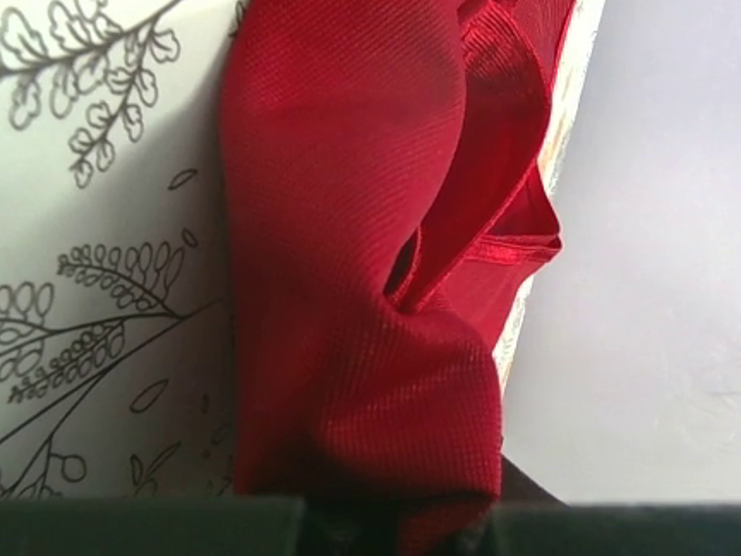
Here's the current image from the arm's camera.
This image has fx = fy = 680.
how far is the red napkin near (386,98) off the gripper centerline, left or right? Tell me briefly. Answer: Roughly 0.3 centimetres to the left.
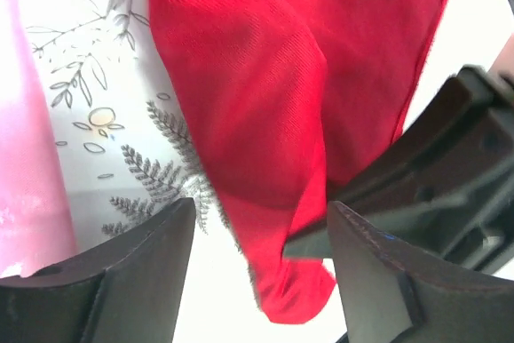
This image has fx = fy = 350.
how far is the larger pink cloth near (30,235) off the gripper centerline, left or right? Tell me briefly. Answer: Roughly 6.7 centimetres to the left.
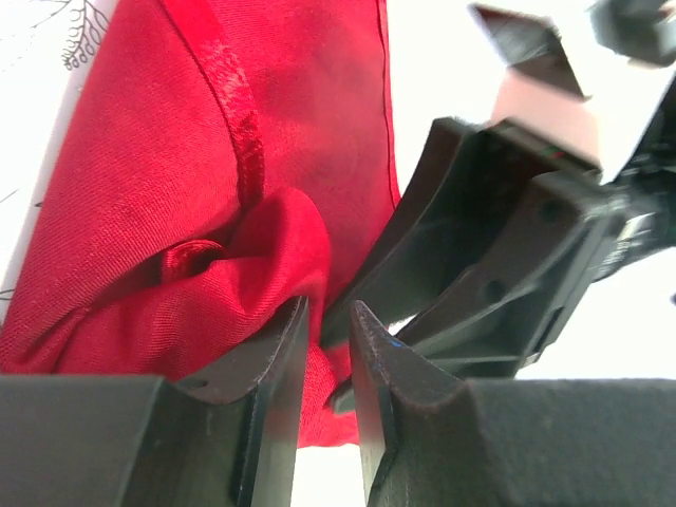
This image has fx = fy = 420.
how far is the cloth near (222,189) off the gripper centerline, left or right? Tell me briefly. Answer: Roughly 2.8 centimetres to the left.
